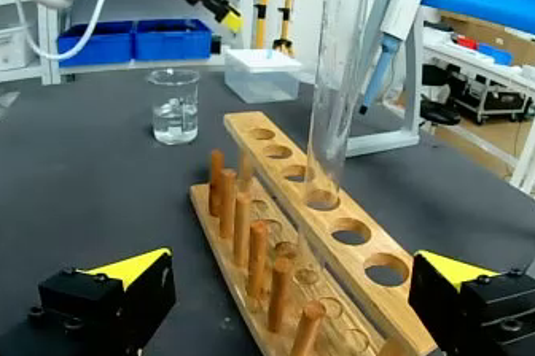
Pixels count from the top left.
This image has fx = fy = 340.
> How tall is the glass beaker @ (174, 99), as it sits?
3.2 inches
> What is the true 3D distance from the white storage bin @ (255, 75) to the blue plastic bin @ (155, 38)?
49.7 inches
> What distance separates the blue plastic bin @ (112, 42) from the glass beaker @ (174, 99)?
55.2 inches
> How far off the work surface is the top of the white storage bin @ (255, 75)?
2.6 inches
